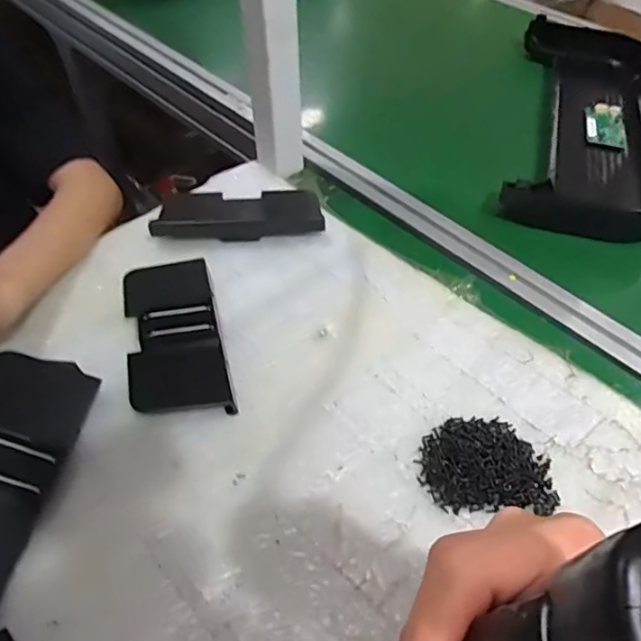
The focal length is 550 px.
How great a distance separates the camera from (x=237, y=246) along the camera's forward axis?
0.552 meters

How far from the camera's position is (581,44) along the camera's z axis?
0.886 m

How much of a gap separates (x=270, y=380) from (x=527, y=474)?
207mm

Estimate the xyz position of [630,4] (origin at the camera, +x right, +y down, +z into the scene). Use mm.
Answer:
(986, -1003, 1721)

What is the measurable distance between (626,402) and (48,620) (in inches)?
16.90

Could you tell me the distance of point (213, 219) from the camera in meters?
0.570

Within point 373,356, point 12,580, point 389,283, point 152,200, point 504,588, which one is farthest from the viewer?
point 152,200

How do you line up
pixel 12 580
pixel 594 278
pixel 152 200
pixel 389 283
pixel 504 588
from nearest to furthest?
pixel 504 588 < pixel 12 580 < pixel 389 283 < pixel 594 278 < pixel 152 200

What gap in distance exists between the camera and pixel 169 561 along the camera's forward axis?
1.140 ft

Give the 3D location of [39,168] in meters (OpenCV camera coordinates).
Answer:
(-0.310, -0.168, 0.638)

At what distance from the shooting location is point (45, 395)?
401 millimetres

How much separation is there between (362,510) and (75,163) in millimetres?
461

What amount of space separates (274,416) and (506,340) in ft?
0.692

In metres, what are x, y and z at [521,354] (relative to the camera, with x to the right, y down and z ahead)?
(0.172, 0.029, 0.456)

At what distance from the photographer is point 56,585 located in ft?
1.084

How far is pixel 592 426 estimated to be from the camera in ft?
1.340

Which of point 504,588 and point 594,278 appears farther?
point 594,278

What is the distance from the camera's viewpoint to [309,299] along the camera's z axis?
0.504m

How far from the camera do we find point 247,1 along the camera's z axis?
526 millimetres

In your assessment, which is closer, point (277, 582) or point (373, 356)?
point (277, 582)

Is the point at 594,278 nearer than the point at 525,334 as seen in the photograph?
No

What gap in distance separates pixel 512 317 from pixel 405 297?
0.100 m

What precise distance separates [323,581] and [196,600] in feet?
0.254
